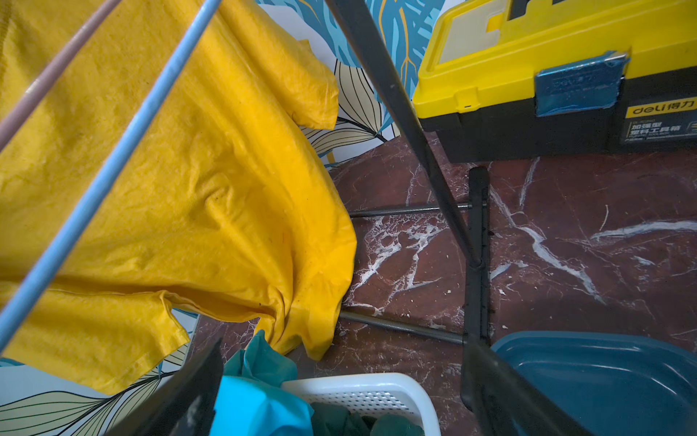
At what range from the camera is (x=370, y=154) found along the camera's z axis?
609 mm

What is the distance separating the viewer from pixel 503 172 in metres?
0.396

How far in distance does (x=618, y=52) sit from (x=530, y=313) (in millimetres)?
261

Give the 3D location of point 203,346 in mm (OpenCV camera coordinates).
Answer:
(-357, 315, 630)

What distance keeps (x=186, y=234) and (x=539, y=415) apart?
397mm

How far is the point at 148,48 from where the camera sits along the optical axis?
9.99 inches

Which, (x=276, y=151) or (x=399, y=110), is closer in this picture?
(x=399, y=110)

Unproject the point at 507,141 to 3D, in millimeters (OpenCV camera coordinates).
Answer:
(242, -100, 358)

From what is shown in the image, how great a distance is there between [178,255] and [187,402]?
1.111 ft

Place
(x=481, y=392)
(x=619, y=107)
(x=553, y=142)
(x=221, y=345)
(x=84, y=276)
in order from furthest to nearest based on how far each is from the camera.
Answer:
(x=221, y=345) → (x=553, y=142) → (x=84, y=276) → (x=619, y=107) → (x=481, y=392)

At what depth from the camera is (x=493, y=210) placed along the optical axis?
1.234ft

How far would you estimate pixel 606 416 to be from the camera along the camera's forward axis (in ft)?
0.743

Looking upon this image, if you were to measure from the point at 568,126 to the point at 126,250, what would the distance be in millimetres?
573

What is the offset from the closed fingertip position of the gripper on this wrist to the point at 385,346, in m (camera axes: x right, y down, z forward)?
(0.065, 0.137, 0.278)

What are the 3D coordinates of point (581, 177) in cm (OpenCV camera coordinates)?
(32.4, -4.6, 33.1)

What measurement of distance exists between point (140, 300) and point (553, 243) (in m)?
0.556

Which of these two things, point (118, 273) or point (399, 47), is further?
point (399, 47)

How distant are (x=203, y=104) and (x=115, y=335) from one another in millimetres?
309

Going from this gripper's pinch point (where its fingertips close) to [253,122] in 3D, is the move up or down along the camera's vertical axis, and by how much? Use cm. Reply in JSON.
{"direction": "up", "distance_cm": 16.7}

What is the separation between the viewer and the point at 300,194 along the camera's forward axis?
1.339 feet

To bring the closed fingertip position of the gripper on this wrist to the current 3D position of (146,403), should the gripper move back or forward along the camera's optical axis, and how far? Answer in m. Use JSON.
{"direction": "back", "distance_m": 0.029}

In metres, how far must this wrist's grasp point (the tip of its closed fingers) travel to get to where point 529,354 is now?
0.275

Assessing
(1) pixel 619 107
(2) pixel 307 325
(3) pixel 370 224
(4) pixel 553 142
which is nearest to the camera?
(1) pixel 619 107

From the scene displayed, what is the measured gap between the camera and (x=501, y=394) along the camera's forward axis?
74 mm

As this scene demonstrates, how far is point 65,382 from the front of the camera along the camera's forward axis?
1.723ft

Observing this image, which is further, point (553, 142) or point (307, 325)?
point (307, 325)

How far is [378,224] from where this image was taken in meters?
0.492
